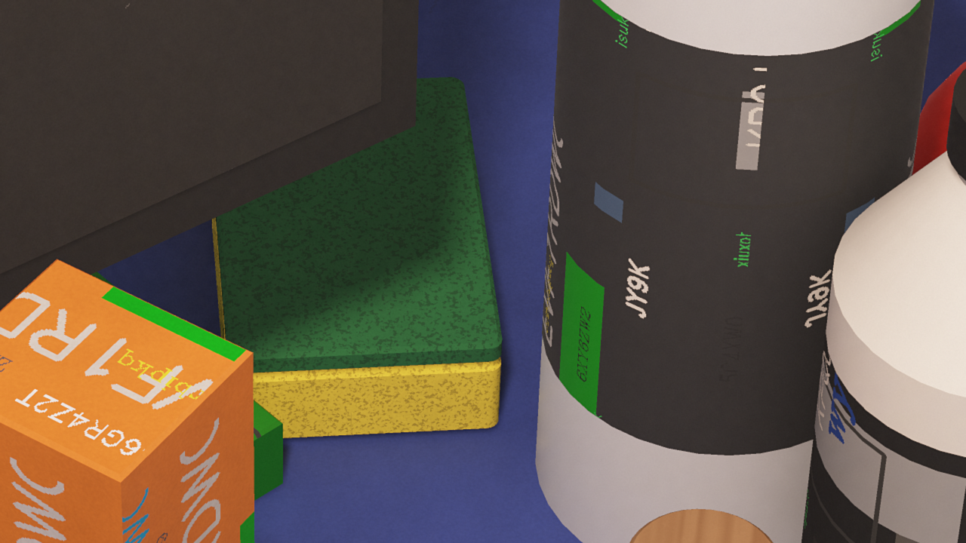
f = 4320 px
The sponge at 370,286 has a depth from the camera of 97.2 centimeters.
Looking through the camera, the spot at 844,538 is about 87.8 centimeters away.
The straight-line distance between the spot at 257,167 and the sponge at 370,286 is 14.0 centimeters.
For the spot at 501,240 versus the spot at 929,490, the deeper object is the spot at 501,240.
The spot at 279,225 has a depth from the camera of 98.6 centimeters.
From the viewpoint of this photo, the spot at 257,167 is 83.5 centimeters away.
